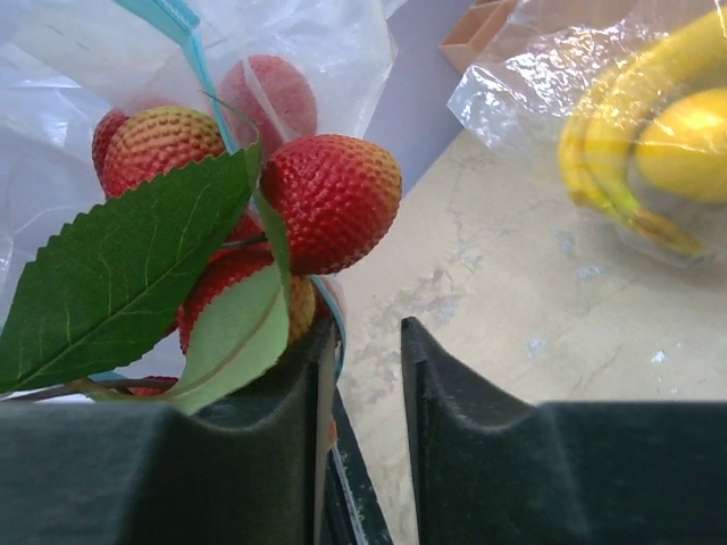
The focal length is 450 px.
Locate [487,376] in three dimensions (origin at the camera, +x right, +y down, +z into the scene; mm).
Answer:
(92, 77, 352)

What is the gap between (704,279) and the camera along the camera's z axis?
27.0 centimetres

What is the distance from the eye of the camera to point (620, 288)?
30.9 centimetres

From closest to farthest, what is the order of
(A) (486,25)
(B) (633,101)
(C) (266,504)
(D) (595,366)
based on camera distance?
(C) (266,504) → (B) (633,101) → (D) (595,366) → (A) (486,25)

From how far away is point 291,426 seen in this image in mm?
71

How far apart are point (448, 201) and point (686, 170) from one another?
0.319 metres

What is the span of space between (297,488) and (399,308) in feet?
1.373

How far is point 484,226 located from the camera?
0.456m

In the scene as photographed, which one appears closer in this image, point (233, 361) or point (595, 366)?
point (233, 361)

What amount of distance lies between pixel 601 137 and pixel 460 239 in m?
0.225

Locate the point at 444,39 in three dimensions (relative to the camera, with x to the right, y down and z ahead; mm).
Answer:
(98, -320, 591)

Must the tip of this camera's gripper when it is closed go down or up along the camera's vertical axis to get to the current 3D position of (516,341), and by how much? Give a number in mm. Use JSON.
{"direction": "down", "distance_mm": 34}

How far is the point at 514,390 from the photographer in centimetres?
32.9

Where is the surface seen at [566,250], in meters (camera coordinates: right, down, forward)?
(0.159, -0.023, 0.362)

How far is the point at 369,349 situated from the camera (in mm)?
488

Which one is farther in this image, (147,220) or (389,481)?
(389,481)

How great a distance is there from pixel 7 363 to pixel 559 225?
1.245ft

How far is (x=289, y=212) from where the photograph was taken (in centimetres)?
11.5

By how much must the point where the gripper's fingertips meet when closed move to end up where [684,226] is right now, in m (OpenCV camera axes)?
(0.177, -0.045, 0.098)

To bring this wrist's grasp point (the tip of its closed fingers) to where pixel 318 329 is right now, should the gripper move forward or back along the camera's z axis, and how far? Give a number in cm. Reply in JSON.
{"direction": "back", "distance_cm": 2.3}

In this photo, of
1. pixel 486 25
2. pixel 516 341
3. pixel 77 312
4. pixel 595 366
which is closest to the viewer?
pixel 77 312

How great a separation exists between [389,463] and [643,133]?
0.306 meters

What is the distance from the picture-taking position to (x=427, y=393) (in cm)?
8.5

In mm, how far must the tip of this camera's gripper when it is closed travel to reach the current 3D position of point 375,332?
351

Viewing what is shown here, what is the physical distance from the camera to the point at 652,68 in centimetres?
24.4

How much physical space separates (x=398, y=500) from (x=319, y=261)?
296mm

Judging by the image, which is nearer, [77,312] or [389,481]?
[77,312]
